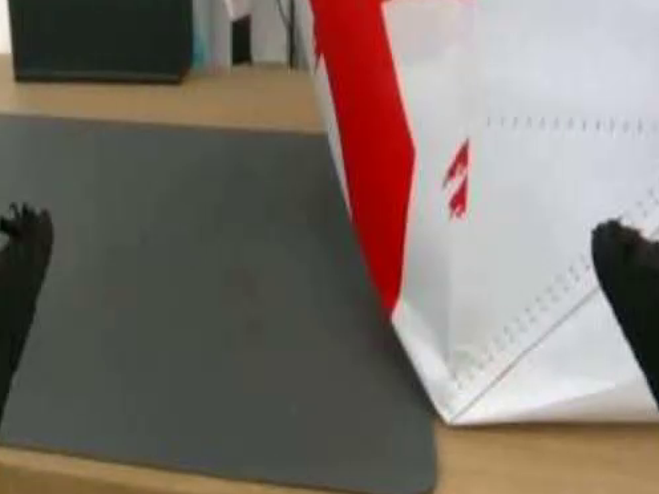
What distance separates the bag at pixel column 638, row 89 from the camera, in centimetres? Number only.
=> 24.3
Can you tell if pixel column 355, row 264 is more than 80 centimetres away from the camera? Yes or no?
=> No
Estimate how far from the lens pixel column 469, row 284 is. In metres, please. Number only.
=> 0.257
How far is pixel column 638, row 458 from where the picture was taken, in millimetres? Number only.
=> 251
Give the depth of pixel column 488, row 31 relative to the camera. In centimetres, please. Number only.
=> 23.9
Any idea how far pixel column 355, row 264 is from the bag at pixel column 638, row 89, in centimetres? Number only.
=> 16.6
